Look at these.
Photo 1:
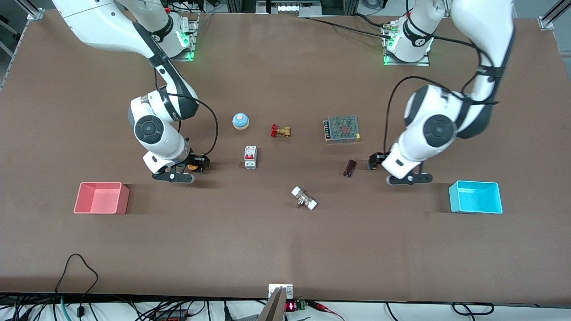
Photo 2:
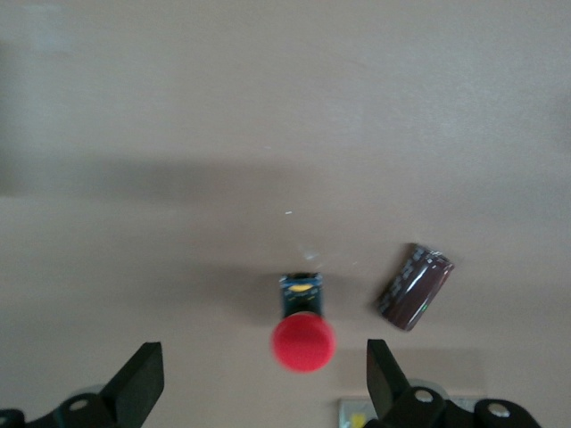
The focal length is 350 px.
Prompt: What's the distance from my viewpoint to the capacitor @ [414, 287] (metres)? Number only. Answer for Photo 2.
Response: 0.251

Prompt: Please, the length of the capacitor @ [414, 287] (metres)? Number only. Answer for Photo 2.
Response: 0.063

